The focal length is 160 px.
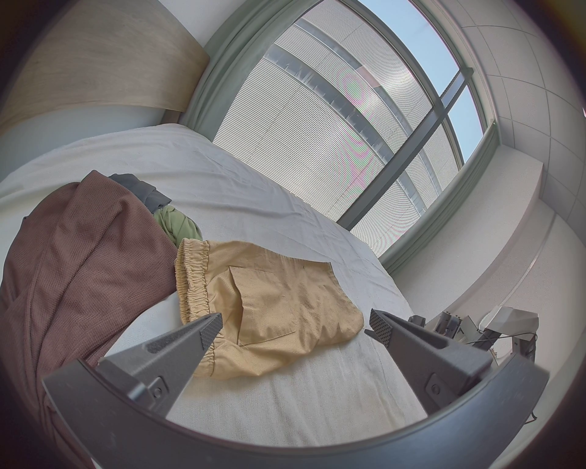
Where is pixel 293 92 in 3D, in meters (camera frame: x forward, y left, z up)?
(0.863, -0.004, 0.981)

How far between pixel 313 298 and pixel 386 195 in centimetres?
142.5

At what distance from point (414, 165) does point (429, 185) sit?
38.6 centimetres

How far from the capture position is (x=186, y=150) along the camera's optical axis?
1.809ft

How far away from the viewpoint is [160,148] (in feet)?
1.389

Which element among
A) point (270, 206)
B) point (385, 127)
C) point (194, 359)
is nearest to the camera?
point (194, 359)

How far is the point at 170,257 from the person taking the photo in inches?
7.69

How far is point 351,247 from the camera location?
1.049 meters

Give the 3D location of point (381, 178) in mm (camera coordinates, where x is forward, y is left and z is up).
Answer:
(1307, -825, 525)

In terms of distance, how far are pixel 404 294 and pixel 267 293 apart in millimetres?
2120

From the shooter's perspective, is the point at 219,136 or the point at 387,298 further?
the point at 219,136

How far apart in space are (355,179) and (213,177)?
1.207 meters

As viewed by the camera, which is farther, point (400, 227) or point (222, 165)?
point (400, 227)

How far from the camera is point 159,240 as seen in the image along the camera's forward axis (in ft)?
0.615

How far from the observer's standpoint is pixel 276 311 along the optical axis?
26.3cm

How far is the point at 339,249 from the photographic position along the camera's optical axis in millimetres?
841

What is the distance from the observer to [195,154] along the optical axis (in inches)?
23.00

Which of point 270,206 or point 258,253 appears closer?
point 258,253

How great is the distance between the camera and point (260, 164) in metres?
1.111

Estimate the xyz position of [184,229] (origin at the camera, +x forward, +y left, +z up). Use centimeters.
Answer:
(23.2, 18.1, 1.0)

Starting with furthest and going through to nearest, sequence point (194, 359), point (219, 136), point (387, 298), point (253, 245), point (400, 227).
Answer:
point (400, 227), point (219, 136), point (387, 298), point (253, 245), point (194, 359)

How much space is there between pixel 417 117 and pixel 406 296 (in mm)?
2001

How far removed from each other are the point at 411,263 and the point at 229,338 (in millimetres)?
2273
